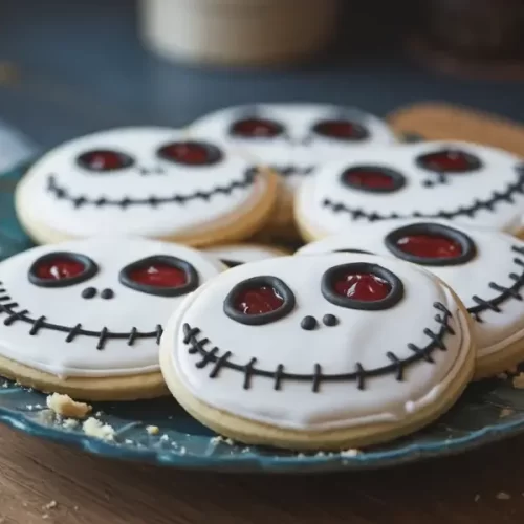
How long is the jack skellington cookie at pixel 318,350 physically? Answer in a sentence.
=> The span of the jack skellington cookie at pixel 318,350 along its longest direction is 73 mm.
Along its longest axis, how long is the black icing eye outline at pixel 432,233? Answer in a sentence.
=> Measured along its longest side, the black icing eye outline at pixel 432,233 is about 25 mm.
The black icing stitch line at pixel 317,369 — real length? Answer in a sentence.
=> Physically, the black icing stitch line at pixel 317,369 is about 59 mm in length.
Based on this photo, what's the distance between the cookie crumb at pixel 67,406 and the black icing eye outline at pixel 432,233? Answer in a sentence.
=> The estimated distance from the black icing eye outline at pixel 432,233 to the cookie crumb at pixel 67,406 is 113 mm.
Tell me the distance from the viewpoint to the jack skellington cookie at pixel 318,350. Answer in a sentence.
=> The camera is separated from the jack skellington cookie at pixel 318,350 by 323 mm.
